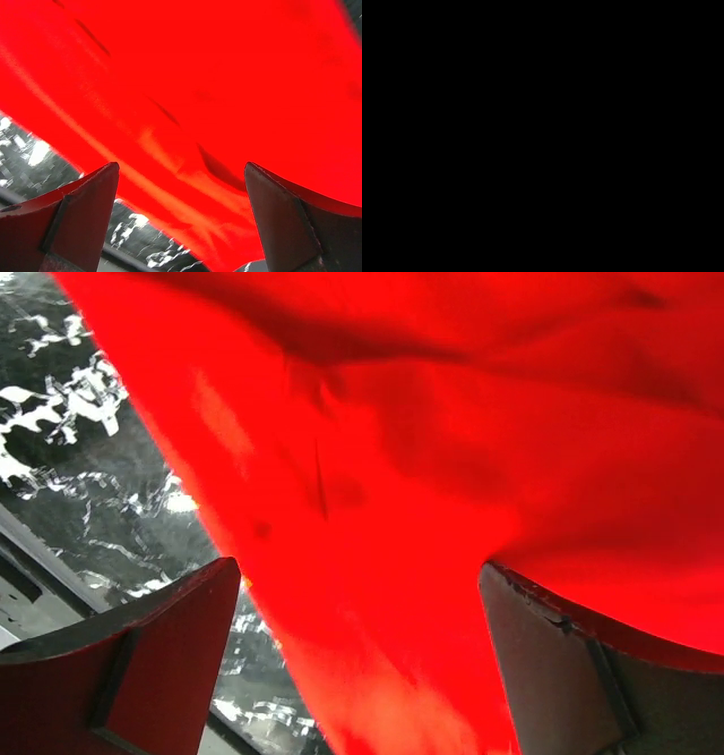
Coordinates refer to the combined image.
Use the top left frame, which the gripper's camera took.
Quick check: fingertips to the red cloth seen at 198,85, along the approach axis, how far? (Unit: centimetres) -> 4
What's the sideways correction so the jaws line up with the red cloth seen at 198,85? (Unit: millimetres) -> right 12
